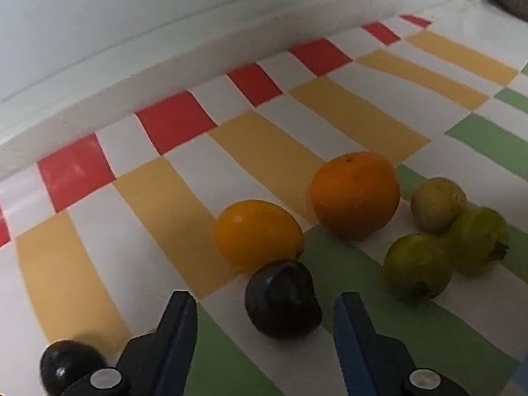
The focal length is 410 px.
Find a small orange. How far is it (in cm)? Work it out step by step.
Pixel: (355, 192)
Opposite edges: (315, 214), (397, 177)
Span in pixels = √((397 − 315)² + (214 − 177)²) = 90 px
Physical span ≈ 4.1 cm
Depth = focal length × physical span / span in pixels = 410 × 4.1 / 90 = 18.7 cm
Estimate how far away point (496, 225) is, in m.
0.153
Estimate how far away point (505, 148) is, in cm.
22.3
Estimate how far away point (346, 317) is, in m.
0.102
